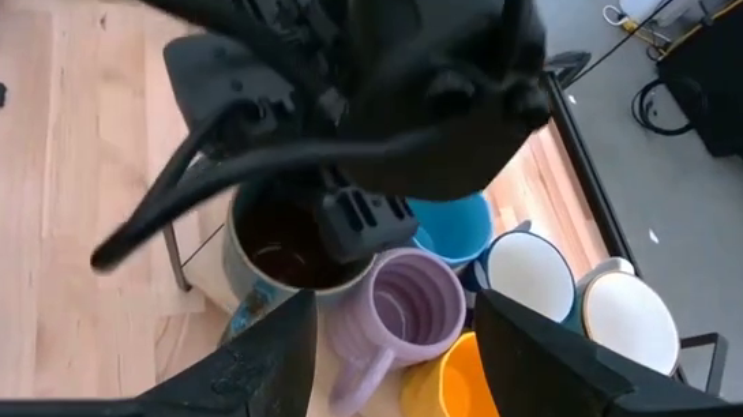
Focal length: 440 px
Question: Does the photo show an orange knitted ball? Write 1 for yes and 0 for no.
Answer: 0

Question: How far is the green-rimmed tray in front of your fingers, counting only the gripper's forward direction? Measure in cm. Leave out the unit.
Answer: Not in view

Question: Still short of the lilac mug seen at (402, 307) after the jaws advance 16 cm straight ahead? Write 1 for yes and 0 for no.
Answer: 1

